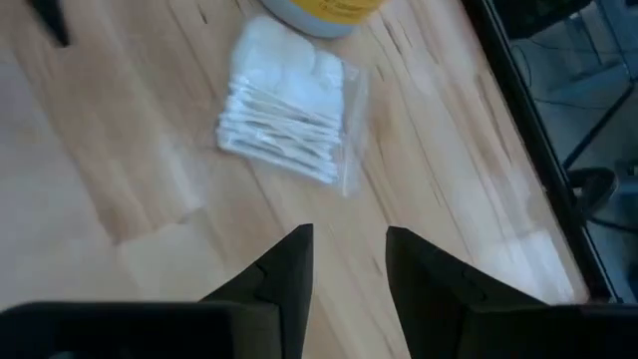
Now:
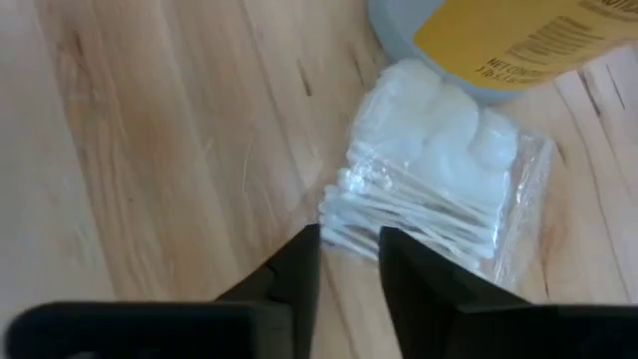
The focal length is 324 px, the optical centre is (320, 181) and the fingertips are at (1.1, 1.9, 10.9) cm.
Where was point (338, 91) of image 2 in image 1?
[226, 21]
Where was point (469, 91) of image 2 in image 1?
[309, 32]
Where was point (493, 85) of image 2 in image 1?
[330, 18]
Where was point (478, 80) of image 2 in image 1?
[320, 13]
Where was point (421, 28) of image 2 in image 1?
out of view
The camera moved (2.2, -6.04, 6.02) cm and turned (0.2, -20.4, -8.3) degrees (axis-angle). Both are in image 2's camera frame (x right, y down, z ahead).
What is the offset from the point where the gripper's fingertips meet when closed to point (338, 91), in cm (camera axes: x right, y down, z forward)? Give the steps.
In image 1: (226, 21)
Lens distortion: small
Corrected for the turn = (226, 21) rotated by (-0.2, 20.4, 8.3) degrees = (367, 23)
Parallax in y = 23 - 91 = -68 px
Pixels from centre = 23 - 181 = -158 px
Depth = (focal length * move down - pixels from centre * move ahead) / parallax = (324 * (-6.04) - (-158) * 6.02) / (-68) = (-1956.96 - (-951.16)) / (-68) = -1005.8 / (-68) = 14.8 cm
Right of the camera = (x - centre x) * depth / focal length = (338 - 320) * 14.8 / 324 = 0.8 cm
Down from the camera = (y - centre y) * depth / focal length = (91 - 181) * 14.8 / 324 = -4.1 cm
Offset = (right, down, depth) - fingertips = (0.8, -4.1, 14.8) - (1.1, 1.9, 10.9) = (-0.3, -6.0, 3.9) cm
Would closing now pinch that exact spot? no
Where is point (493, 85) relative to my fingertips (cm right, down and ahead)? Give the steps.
In image 1: (330, 18)
Lens distortion: small
Corrected for the turn = (330, 18) rotated by (-0.2, 20.4, 8.3) degrees = (478, 17)
Parallax in y = 17 - 85 = -68 px
Pixels from centre = 17 - 181 = -164 px
Depth = (focal length * move down - pixels from centre * move ahead) / parallax = (324 * (-6.04) - (-164) * 6.02) / (-68) = (-1956.96 - (-987.28)) / (-68) = -969.68 / (-68) = 14.3 cm
Right of the camera = (x - centre x) * depth / focal length = (493 - 320) * 14.3 / 324 = 7.6 cm
Down from the camera = (y - centre y) * depth / focal length = (85 - 181) * 14.3 / 324 = -4.2 cm
Offset = (right, down, depth) - fingertips = (7.6, -4.2, 14.3) - (1.1, 1.9, 10.9) = (6.5, -6.1, 3.4) cm
Would closing now pinch that exact spot? no
